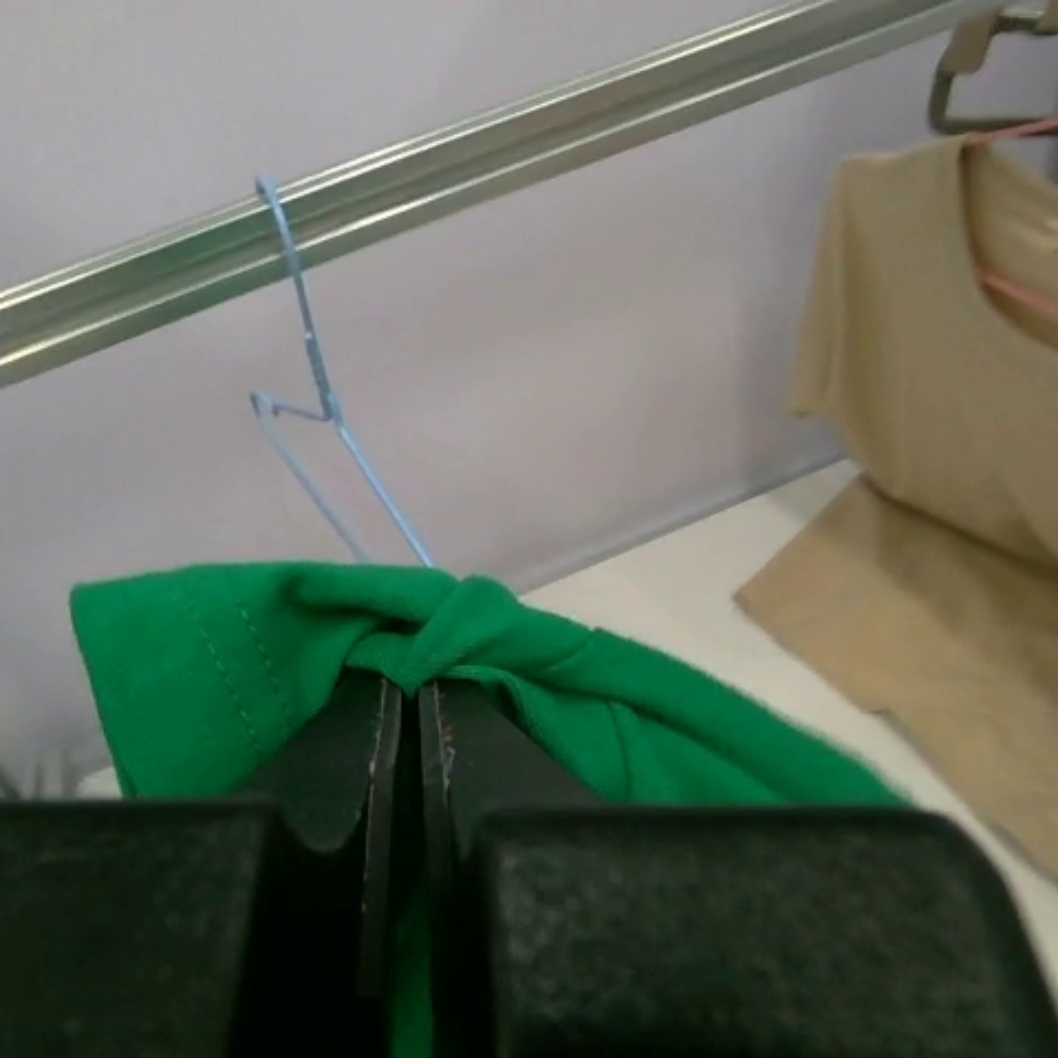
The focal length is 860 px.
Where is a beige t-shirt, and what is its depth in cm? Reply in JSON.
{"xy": [959, 594], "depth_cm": 72.6}
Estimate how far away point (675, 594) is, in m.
0.839
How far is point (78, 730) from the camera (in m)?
0.854
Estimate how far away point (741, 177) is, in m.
0.754
